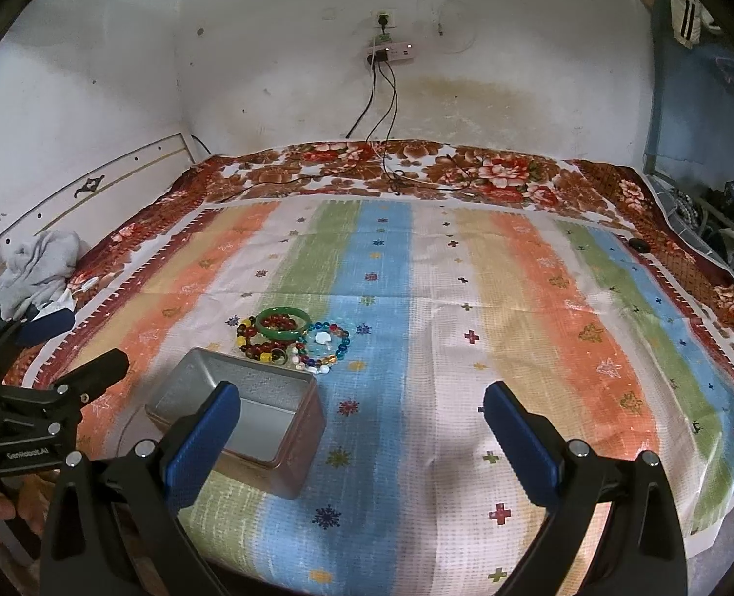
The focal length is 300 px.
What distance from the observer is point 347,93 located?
964mm

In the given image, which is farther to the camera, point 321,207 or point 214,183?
point 214,183

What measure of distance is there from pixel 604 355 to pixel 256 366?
0.430 m

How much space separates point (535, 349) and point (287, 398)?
303 mm

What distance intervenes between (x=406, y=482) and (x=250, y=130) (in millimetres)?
1374

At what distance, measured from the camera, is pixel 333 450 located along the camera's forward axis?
250mm

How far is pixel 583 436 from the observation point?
0.223 m

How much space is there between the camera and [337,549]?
0.567 feet

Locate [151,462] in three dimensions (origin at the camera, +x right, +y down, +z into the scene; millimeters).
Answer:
(-57, 43, 55)

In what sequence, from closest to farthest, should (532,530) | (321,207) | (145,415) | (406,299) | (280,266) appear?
1. (532,530)
2. (145,415)
3. (406,299)
4. (280,266)
5. (321,207)

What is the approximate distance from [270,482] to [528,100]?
1.310 meters

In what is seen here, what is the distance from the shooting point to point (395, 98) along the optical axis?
0.951 metres

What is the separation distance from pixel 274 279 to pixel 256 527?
1.236ft

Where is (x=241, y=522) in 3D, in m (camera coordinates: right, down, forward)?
(-0.108, 0.193, 0.186)

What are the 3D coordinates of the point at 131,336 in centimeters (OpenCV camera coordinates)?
(-37.5, 5.9, 36.7)

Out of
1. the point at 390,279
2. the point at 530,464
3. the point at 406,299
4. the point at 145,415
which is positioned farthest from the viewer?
the point at 390,279

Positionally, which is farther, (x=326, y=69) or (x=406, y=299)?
(x=326, y=69)

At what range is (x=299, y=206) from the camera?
29.13 inches

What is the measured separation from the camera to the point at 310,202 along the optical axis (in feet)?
2.463

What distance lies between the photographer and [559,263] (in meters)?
0.503

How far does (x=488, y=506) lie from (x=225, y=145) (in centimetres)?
151.5

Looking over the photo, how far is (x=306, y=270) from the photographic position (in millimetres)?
501

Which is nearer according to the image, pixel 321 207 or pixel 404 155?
pixel 321 207
